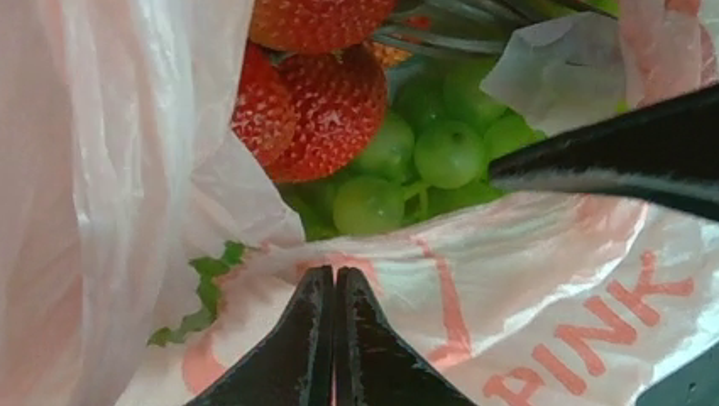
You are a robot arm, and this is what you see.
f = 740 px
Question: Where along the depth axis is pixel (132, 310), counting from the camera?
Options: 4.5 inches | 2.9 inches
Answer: 4.5 inches

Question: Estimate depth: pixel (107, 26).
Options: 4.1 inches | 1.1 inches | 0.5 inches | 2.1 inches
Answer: 4.1 inches

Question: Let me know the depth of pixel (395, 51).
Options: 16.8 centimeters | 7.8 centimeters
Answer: 16.8 centimeters

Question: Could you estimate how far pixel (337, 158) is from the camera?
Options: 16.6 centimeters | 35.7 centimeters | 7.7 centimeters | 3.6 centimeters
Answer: 16.6 centimeters

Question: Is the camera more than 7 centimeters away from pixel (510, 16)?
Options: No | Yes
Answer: Yes

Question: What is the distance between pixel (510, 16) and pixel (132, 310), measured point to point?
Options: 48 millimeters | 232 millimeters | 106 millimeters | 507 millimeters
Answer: 106 millimeters

